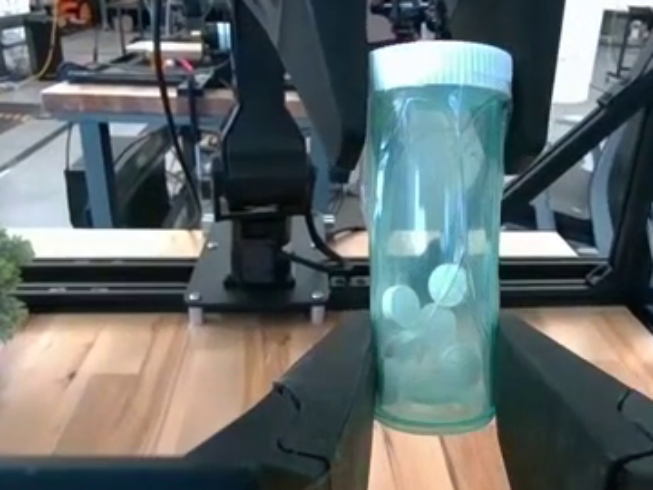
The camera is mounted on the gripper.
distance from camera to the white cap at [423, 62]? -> 3.7 in
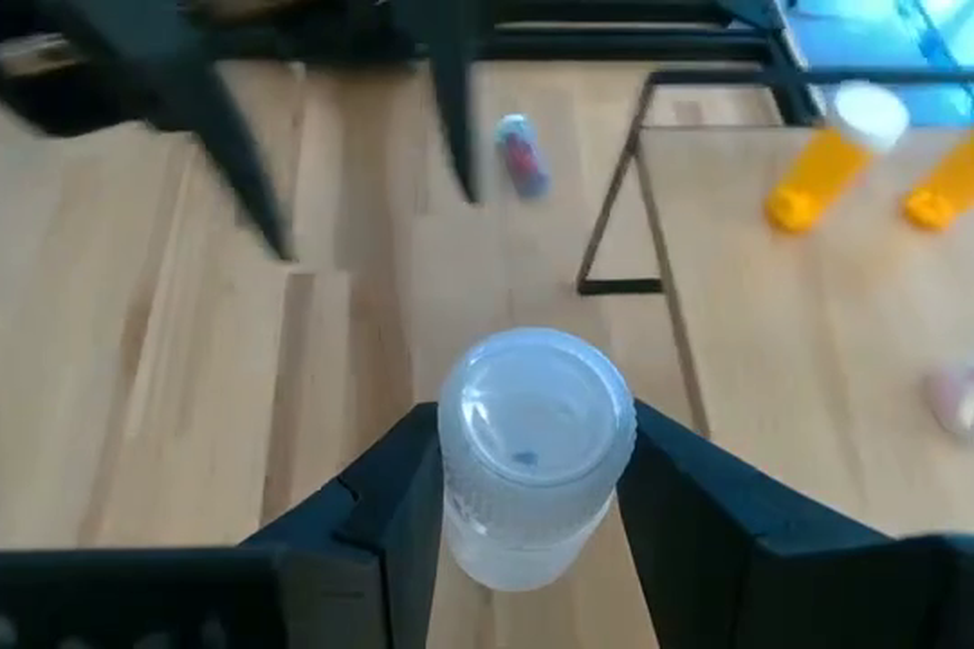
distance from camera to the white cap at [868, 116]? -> 8.3 in
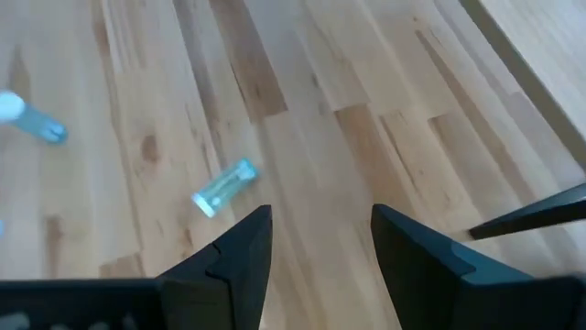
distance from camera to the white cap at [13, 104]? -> 10.3 in
